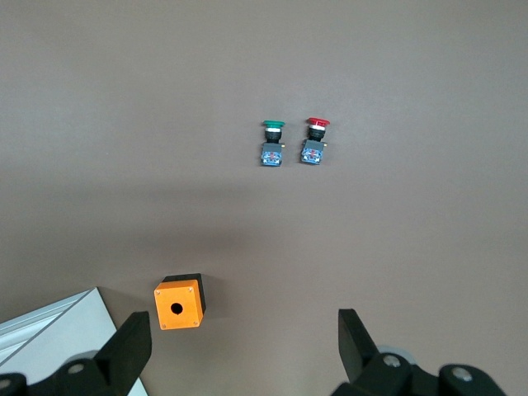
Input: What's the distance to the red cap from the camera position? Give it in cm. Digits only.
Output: 54.8
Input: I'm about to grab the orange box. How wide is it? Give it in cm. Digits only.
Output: 8.5
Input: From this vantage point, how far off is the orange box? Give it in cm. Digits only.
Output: 56.5
